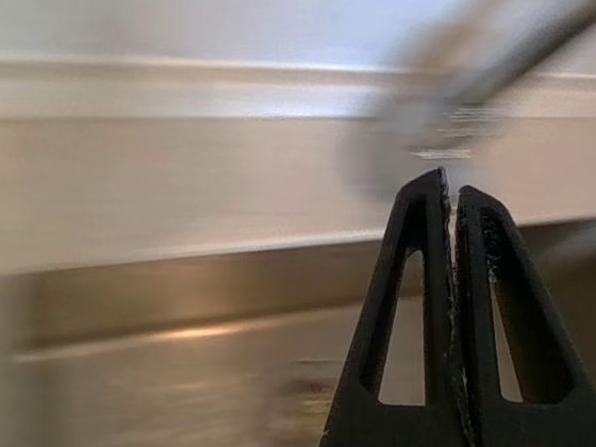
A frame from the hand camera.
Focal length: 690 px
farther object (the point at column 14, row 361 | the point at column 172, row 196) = point at column 172, row 196
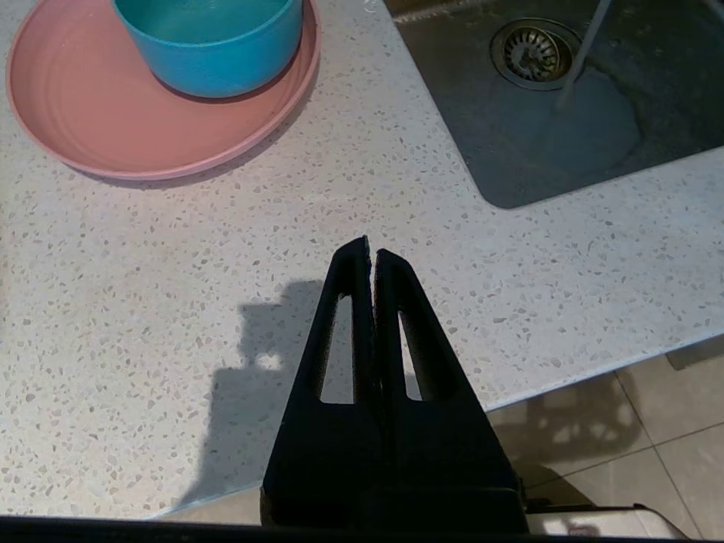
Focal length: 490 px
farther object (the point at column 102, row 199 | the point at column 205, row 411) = point at column 102, row 199
